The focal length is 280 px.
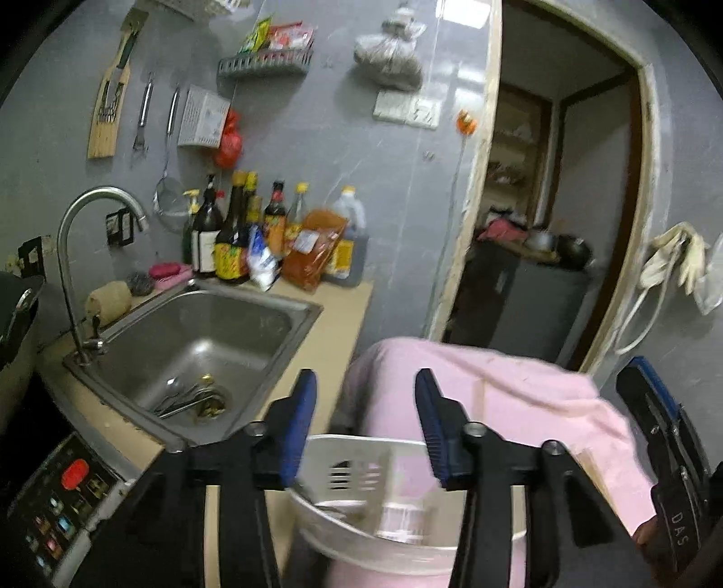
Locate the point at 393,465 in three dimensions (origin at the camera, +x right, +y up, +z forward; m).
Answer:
(0.021, -0.114, 0.172)

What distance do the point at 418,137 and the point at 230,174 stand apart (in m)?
0.552

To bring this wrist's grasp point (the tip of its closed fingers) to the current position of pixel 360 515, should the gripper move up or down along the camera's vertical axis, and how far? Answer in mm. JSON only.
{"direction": "down", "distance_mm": 158}

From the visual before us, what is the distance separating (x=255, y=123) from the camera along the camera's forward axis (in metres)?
0.648

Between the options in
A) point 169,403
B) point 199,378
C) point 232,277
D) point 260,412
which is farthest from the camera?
point 232,277

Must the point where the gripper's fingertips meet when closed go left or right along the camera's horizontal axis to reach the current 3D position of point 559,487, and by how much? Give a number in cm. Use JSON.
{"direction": "right", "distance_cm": 5.3}

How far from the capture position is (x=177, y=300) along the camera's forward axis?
1.728ft

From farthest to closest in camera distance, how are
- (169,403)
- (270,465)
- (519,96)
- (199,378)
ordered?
(519,96), (199,378), (169,403), (270,465)

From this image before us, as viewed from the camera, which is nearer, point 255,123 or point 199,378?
point 199,378

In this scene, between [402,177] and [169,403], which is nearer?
[169,403]

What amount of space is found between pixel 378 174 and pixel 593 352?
1.044 m

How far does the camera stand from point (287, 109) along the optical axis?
62.5 cm

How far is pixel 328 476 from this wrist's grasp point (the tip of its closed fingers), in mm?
119

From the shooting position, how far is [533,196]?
164.4 centimetres

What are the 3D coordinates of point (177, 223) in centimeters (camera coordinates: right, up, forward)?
(-47.3, 20.8, 56.9)

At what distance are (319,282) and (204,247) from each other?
0.310 metres

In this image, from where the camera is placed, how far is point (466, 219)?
708 millimetres

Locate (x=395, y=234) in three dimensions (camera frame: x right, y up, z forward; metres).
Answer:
(0.087, 0.195, 0.740)

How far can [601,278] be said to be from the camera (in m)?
0.959

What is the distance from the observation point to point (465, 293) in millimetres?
1651

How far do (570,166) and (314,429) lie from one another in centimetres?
200.0

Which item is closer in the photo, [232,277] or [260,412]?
[260,412]

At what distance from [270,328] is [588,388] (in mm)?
689

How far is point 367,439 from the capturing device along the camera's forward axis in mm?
171

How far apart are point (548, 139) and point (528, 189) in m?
0.456

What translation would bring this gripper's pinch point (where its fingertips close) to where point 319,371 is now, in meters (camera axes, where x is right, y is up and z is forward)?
(-0.064, -0.063, 0.270)

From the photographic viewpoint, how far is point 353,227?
0.665m
